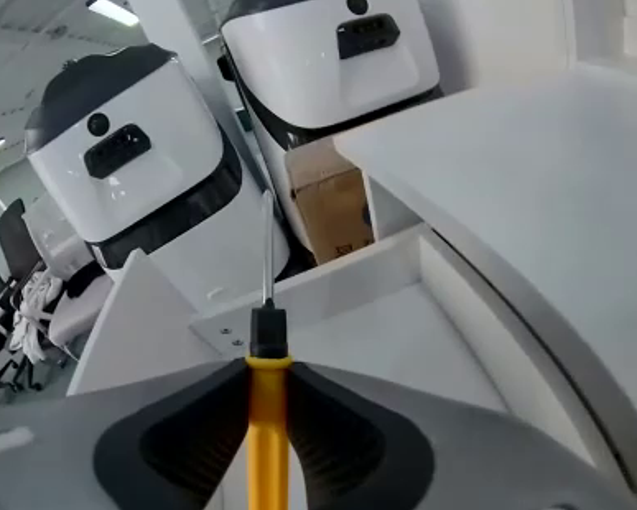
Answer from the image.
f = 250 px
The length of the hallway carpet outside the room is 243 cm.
Tell me the distance from the camera to point x=117, y=101. -> It's roughly 373 mm from the lens.
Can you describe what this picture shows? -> A gripper holds a screwdriver with a yellow-orange handle over an open white drawer, with two white machines, a cardboard box and some chairs in the background.
Need depth of point x=392, y=130 from the camera. -> I'd estimate 198 mm.
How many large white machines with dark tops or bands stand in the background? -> Two machines
Estimate the camera's range to point x=125, y=344. -> About 158 mm from the camera.
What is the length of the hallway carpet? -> 243 cm
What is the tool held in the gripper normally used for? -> It is normally used for turning screws to tighten or loosen them.
